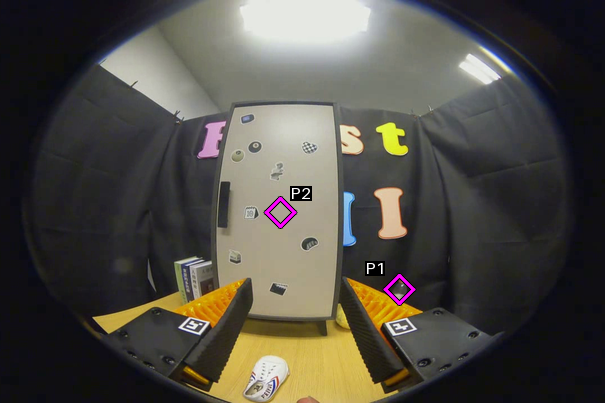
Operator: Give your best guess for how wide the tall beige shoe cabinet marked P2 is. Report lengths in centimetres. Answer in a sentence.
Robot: I'd put it at 37 centimeters.
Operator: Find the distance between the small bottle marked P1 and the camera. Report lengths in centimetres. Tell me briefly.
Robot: Depth: 59 centimeters.
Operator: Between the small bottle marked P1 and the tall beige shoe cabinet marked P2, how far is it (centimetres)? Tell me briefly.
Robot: 58 centimeters
